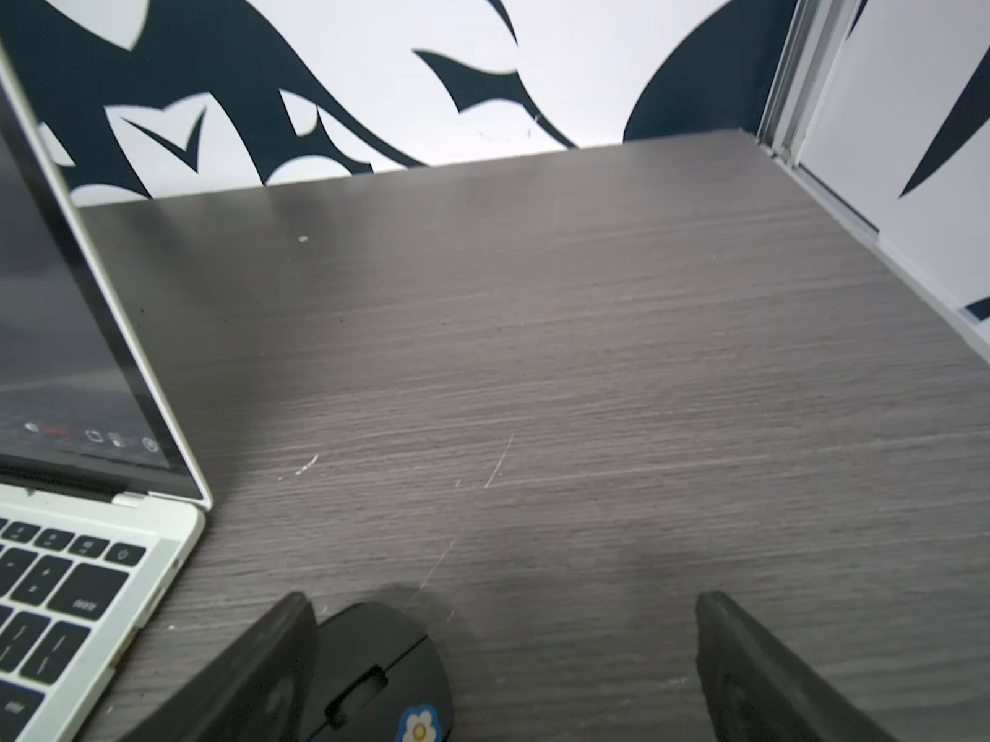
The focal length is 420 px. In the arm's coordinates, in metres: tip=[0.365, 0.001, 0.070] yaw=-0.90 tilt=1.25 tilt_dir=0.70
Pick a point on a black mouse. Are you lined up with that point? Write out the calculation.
Black mouse: at (383, 669)
Going straight down, the gripper lands at: (526, 675)
Offset right in the image ≈ -0.047 m
Offset up in the image ≈ 0.002 m
Image right, in the arm's axes = (cos(yaw), sin(yaw)) = (cos(-0.90), sin(-0.90)) = (0.622, -0.783)
Image up, in the arm's axes = (-sin(yaw), cos(yaw)) = (0.783, 0.622)
Move = offset right · image right + offset up · image up = -0.047 · (0.622, -0.783) + 0.002 · (0.783, 0.622) = (-0.028, 0.038) m
New position = tip + move = (0.365, 0.001) + (-0.028, 0.038) = (0.337, 0.039) m
Distance to move = √((-0.028)² + 0.038²) = 0.047 m
Lined up (within 0.02 m)? 0.047 ≥ 0.02, so no
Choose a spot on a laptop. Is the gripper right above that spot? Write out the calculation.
Laptop: at (36, 578)
Going straight down, the gripper lands at: (526, 675)
Offset right in the image ≈ -0.197 m
Offset up in the image ≈ 0.030 m
Image right, in the arm's axes = (cos(yaw), sin(yaw)) = (cos(-0.90), sin(-0.90)) = (0.622, -0.783)
Image up, in the arm's axes = (-sin(yaw), cos(yaw)) = (0.783, 0.622)
Move = offset right · image right + offset up · image up = -0.197 · (0.622, -0.783) + 0.030 · (0.783, 0.622) = (-0.099, 0.173) m
New position = tip + move = (0.365, 0.001) + (-0.099, 0.173) = (0.266, 0.174) m
Distance to move = √((-0.099)² + 0.173²) = 0.199 m
Lined up (within 0.02 m)? 0.199 ≥ 0.02, so no
